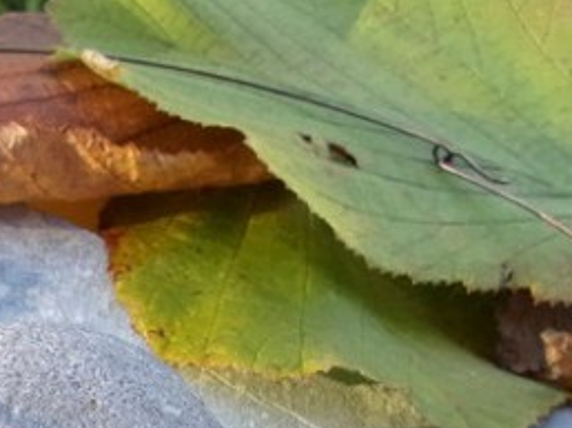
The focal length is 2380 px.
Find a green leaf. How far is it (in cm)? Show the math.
Pixel: (318, 313)
Edges: (109, 233), (548, 411)
Apparent size = sqrt((548 - 109)**2 + (411 - 233)**2) = 474 px
Actual size ~ 6.2 cm
Distance = focal length * actual size / apparent size = 2380 * 6.2 / 474 = 31.1 cm
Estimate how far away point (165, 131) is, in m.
0.317
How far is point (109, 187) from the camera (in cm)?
32.0
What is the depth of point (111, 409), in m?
0.268
